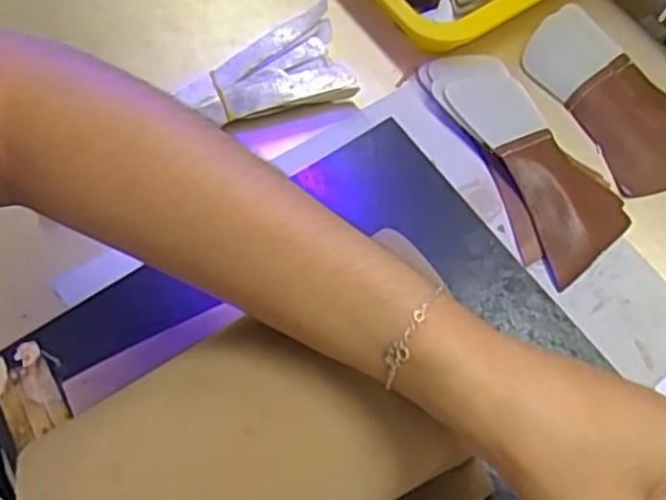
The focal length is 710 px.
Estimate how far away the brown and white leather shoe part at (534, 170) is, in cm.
49.7
